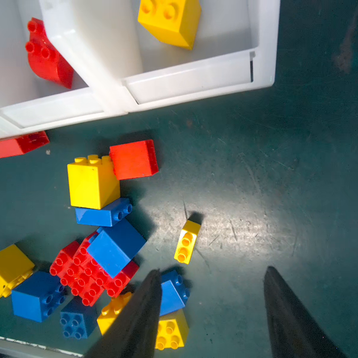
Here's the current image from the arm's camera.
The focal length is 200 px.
Question: I want to know the distance between the gripper fingertips and the yellow brick near column 168, row 21. Tell me briefly.
Answer: I'd put it at 15.5 centimeters.

